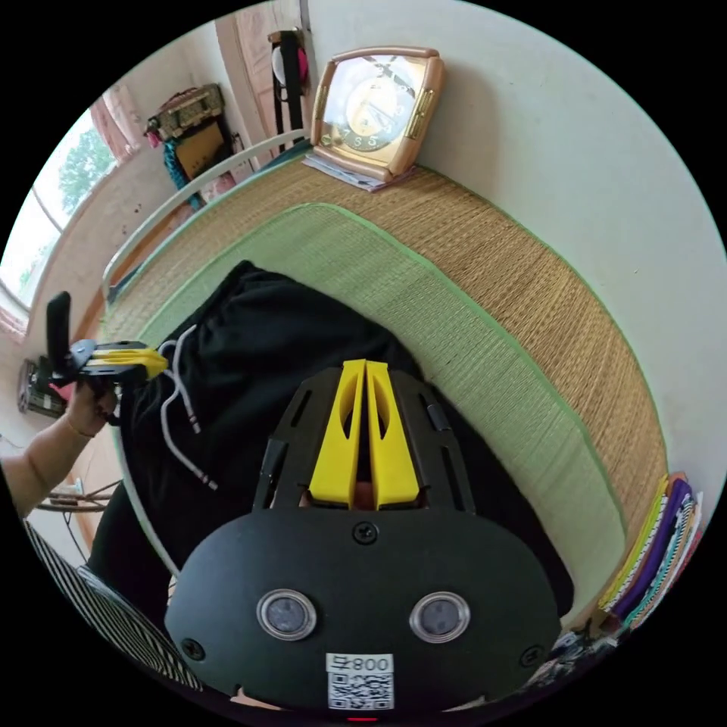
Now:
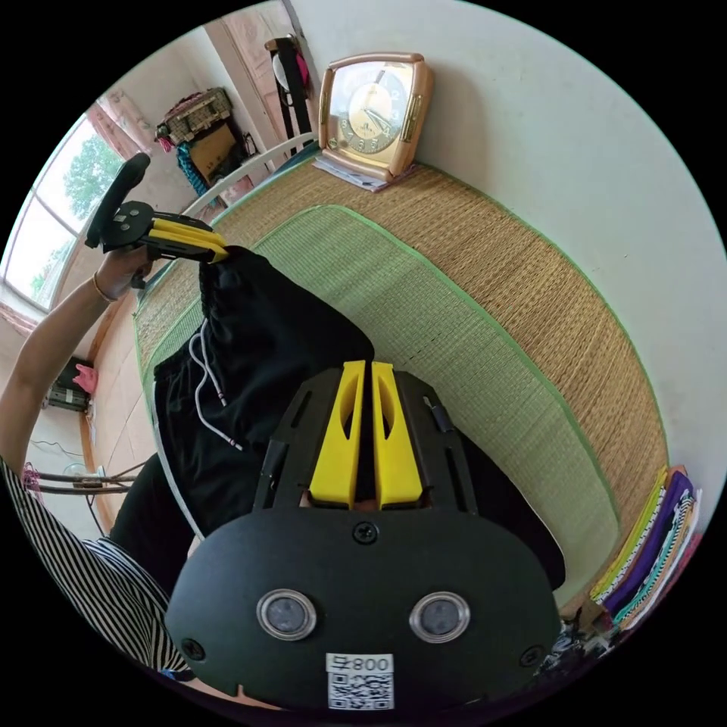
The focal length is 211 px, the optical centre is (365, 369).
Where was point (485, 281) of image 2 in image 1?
[499, 295]
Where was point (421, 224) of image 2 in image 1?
[425, 228]
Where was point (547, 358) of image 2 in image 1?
[566, 380]
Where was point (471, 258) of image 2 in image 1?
[483, 268]
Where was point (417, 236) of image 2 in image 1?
[422, 241]
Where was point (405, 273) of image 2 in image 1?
[412, 281]
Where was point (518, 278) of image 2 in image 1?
[532, 292]
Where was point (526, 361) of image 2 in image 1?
[546, 385]
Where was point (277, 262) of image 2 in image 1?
[260, 262]
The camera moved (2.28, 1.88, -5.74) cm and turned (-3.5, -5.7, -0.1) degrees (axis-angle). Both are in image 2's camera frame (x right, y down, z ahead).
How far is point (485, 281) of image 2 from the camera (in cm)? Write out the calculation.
Match in image 1: (499, 295)
Lens distortion: too large to triangulate
Depth ≈ 26.8 cm
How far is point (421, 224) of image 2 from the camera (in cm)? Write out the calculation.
Match in image 1: (425, 228)
Lens distortion: too large to triangulate
Depth ≈ 30.6 cm
